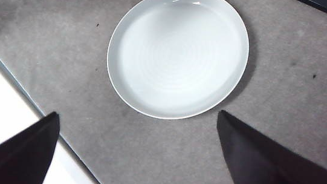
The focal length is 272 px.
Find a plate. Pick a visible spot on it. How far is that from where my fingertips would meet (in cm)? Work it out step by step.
Where the fingertips would meet: pixel (140, 119), depth ≈ 12.3 cm
Plate: pixel (177, 52), depth ≈ 36.6 cm
Forward = object depth − fingertip depth = 36.6 − 12.3 = 24.3 cm
Right of the fingertips ≈ 5.1 cm
Down from the fingertips ≈ -3.2 cm
Straight-line distance = √(forward² + right² + down²) = √(24.3² + 5.1² + (-3.2)²) = 25.0 cm
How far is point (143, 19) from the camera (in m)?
0.40
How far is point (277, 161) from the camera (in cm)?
8.0
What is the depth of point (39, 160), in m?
0.10
